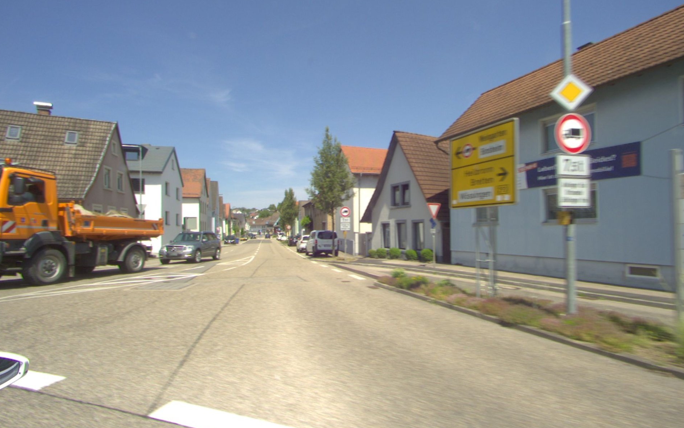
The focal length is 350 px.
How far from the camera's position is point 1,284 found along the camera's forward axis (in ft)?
31.5

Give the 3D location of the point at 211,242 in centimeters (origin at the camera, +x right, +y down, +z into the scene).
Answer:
(-733, 153, 1987)

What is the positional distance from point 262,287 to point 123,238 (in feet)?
23.6

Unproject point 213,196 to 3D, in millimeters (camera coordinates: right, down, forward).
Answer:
(-26292, -3468, 72675)

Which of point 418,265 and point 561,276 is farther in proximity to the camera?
point 418,265

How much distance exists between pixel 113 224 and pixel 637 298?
15859 mm

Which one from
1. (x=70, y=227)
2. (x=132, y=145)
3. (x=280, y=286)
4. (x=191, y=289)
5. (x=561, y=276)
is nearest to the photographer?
(x=191, y=289)

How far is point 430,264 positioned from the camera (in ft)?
60.8

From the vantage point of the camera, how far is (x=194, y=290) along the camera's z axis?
859 cm

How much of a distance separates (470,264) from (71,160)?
75.0 ft

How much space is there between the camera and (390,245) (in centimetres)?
2340

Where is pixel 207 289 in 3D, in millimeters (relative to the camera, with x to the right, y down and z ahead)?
(-3409, 1829, 8945)

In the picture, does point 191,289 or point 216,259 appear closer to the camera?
point 191,289

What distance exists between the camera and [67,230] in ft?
34.0

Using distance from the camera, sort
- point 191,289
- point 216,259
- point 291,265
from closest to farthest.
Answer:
point 191,289 < point 291,265 < point 216,259

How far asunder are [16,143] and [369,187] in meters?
23.8

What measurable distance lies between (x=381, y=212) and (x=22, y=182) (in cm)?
1896

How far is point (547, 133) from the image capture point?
45.7 ft

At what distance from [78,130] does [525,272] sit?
26.1 meters

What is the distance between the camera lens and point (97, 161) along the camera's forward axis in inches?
841

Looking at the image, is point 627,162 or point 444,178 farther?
point 444,178

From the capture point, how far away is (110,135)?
22793mm

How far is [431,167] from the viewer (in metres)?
21.7
